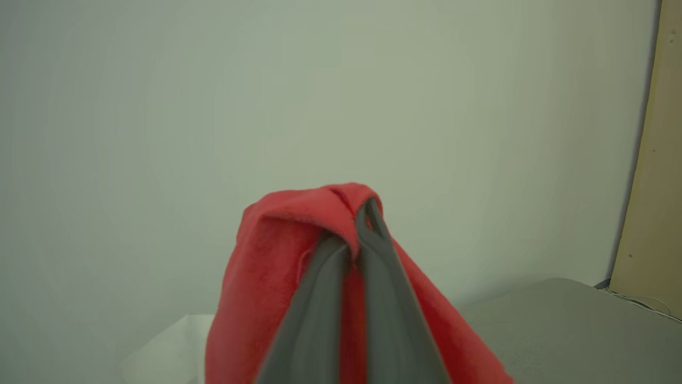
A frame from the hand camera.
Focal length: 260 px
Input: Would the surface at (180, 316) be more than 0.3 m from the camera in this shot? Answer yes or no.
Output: yes
